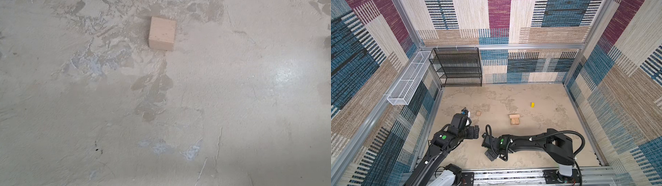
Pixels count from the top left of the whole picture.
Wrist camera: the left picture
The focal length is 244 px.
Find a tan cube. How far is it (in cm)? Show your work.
Position in the image: (162, 33)
Edge pixels: (149, 32), (175, 35)
Size in the image = sqrt((175 - 149)**2 + (35 - 32)**2) = 26 px
Real size ~ 3.0 cm
Depth = focal length * real size / size in the image = 244 * 3.0 / 26 = 28.2 cm
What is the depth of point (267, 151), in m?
0.292
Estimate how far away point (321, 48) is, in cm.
34.0
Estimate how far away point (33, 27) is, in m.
0.286
